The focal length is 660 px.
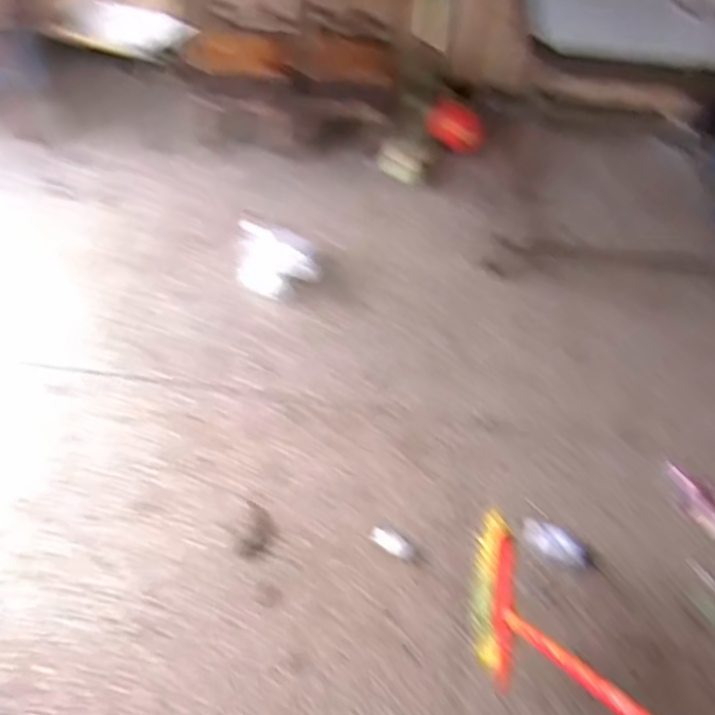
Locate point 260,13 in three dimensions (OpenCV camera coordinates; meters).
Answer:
(-0.354, -1.255, 2.421)

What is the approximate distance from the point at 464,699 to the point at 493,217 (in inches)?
55.94

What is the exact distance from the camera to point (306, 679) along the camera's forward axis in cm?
124.9

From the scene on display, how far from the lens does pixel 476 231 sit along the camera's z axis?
2.11 meters

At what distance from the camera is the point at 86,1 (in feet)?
7.60

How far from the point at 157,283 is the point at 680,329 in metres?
1.51

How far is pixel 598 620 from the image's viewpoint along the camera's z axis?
1.35 meters

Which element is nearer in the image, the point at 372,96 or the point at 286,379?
the point at 286,379

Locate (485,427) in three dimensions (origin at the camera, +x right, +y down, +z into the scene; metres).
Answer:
(0.317, 0.173, 1.641)

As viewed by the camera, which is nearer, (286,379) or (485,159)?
(286,379)

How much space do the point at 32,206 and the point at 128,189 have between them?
0.29 metres

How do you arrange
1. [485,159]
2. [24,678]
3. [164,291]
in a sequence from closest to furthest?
1. [24,678]
2. [164,291]
3. [485,159]

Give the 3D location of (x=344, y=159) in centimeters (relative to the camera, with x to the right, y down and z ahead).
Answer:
(-4.4, -69.1, 231.2)

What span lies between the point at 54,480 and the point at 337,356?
2.447 feet

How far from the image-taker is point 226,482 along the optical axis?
1489mm

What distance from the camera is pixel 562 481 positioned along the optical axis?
1.56 meters

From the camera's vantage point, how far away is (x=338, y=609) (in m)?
1.33

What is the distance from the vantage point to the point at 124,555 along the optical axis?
4.534ft

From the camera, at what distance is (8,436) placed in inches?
62.62

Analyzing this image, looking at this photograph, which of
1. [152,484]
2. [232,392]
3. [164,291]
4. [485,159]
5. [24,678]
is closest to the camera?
[24,678]

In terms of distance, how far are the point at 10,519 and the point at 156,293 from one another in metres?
0.72

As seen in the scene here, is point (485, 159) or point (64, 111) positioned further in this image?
point (64, 111)

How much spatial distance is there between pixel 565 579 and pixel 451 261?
102.8cm
